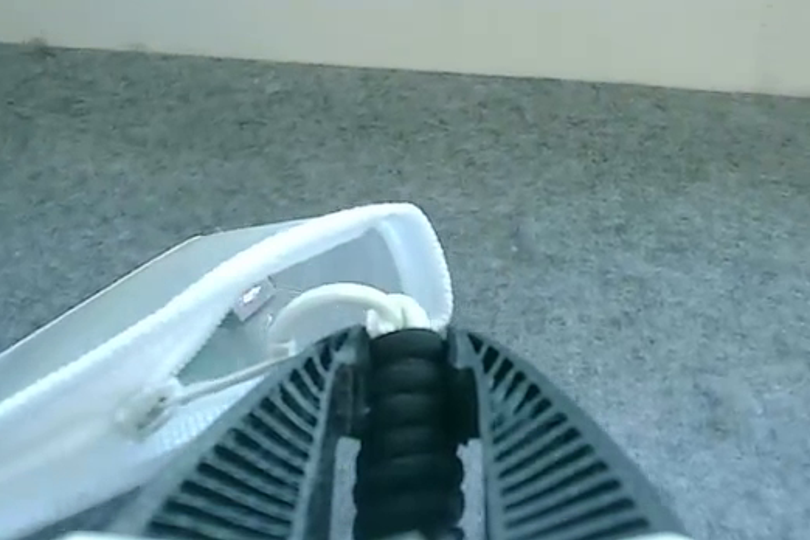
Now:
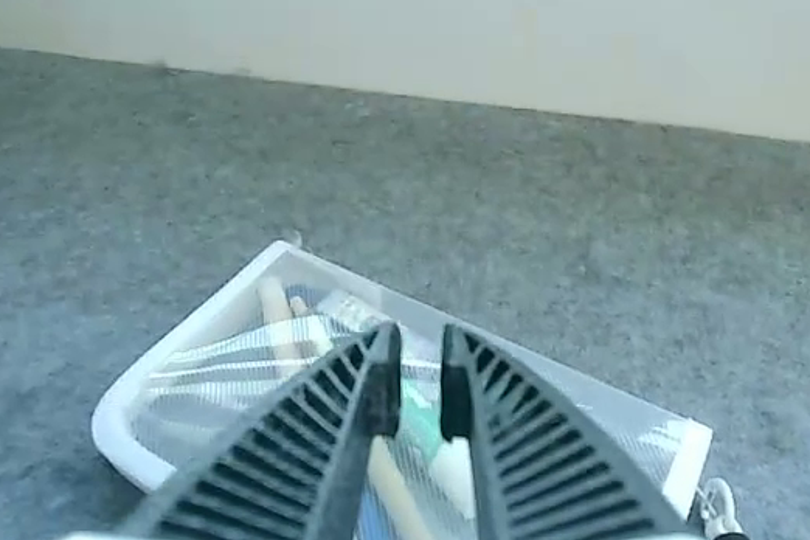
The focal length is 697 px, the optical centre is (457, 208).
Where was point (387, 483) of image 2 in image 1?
hidden
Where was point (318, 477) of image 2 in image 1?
on the gripper
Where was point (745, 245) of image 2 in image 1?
[681, 210]
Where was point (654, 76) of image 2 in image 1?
[582, 32]
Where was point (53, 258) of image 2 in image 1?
out of view
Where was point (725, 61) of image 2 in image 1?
[654, 12]
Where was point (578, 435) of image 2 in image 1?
on the gripper
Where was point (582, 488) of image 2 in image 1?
on the gripper
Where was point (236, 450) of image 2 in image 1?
on the gripper
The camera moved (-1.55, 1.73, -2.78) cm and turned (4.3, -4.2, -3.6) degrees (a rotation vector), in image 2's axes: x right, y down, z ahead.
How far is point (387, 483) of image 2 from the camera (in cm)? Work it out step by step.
Match in image 1: hidden, so can't triangulate
Estimated depth ≈ 27.4 cm
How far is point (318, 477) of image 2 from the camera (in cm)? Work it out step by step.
Match in image 1: it moves with the camera, so can't triangulate
Estimated depth ≈ 9.2 cm
